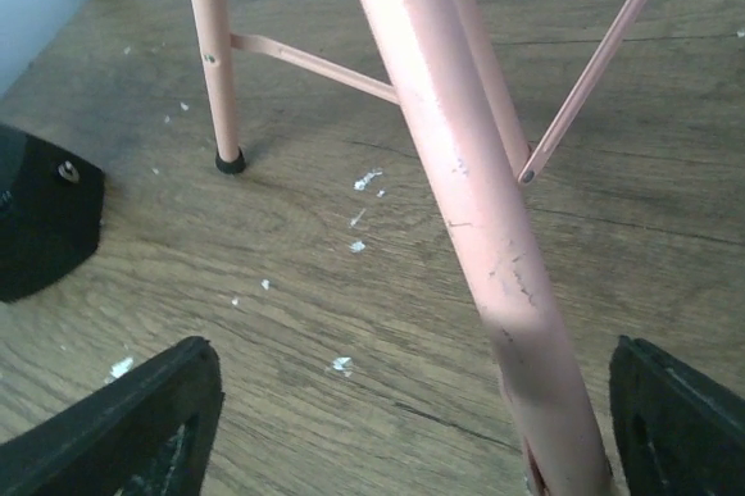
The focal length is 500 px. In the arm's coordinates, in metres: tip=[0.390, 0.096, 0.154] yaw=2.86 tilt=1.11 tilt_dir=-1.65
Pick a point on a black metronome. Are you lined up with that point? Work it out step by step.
Black metronome: pixel (53, 189)
Where the gripper would land if lowered vertically: (542, 464)
Gap right in the image ≈ -0.339 m
Gap up in the image ≈ 0.196 m
Image right, in the arm's axes = (cos(yaw), sin(yaw)) = (cos(2.86), sin(2.86)) = (-0.961, 0.278)
Image up, in the arm's axes = (-sin(yaw), cos(yaw)) = (-0.278, -0.961)
Move = gap right × image right + gap up × image up = -0.339 × (-0.961, 0.278) + 0.196 × (-0.278, -0.961) = (0.271, -0.283) m
Target = tip + move = (0.390, 0.096) + (0.271, -0.283) = (0.661, -0.187) m
Distance to move = √(0.271² + (-0.283)²) = 0.392 m
Lined up (within 0.02 m)? 0.392 ≥ 0.02, so no
